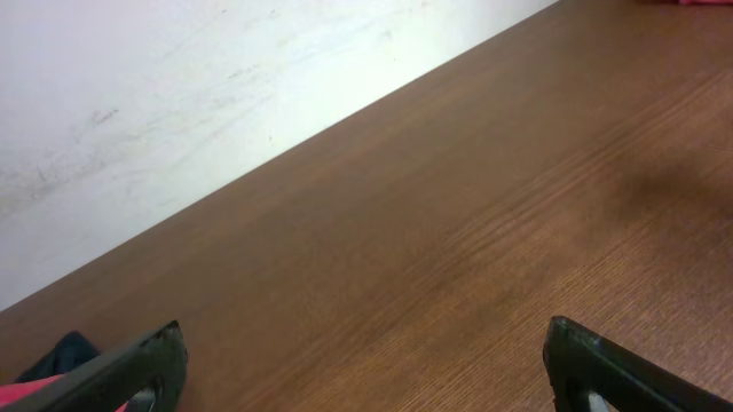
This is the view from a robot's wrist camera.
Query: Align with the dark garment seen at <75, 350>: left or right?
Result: The answer is left.
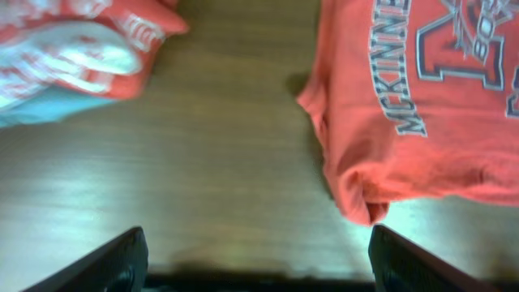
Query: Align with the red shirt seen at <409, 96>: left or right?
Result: The answer is right.
